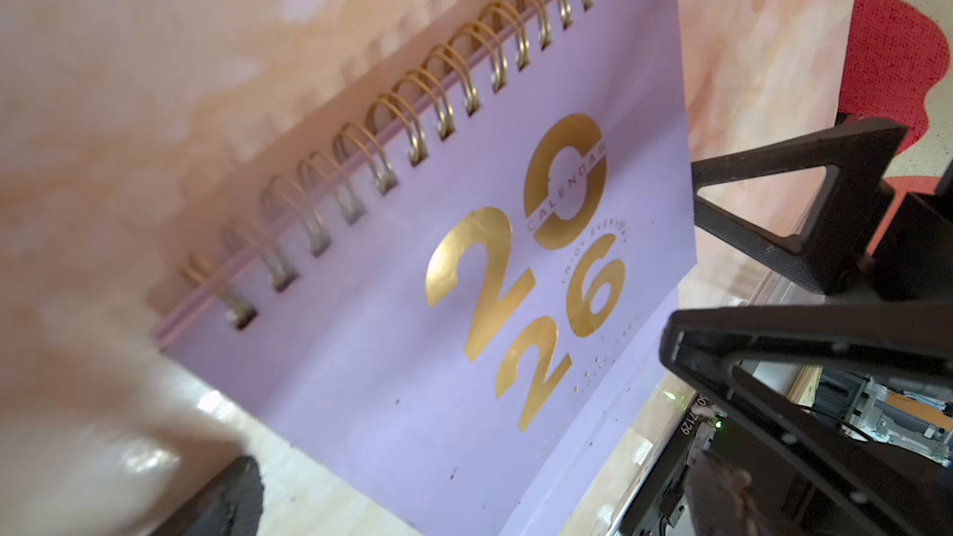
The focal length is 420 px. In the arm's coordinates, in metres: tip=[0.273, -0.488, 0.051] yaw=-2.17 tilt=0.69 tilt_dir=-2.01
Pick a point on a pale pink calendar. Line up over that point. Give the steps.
Pale pink calendar: pixel (444, 353)
Going straight down, the gripper lands at: (414, 412)
Offset right in the picture ≈ 0.009 m
Offset up in the picture ≈ 0.013 m
Picture right, in the arm's axes = (cos(yaw), sin(yaw)) = (cos(-2.17), sin(-2.17)) = (-0.564, -0.826)
Picture up, in the arm's axes = (-sin(yaw), cos(yaw)) = (0.826, -0.564)
Move = offset right × picture right + offset up × picture up = 0.009 × (-0.564, -0.826) + 0.013 × (0.826, -0.564) = (0.006, -0.015) m
Target = tip + move = (0.273, -0.488) + (0.006, -0.015) = (0.279, -0.503) m
Distance to move = √(0.006² + (-0.015)²) = 0.016 m
Already lined up (within 0.02 m)? 0.016 < 0.02, so yes
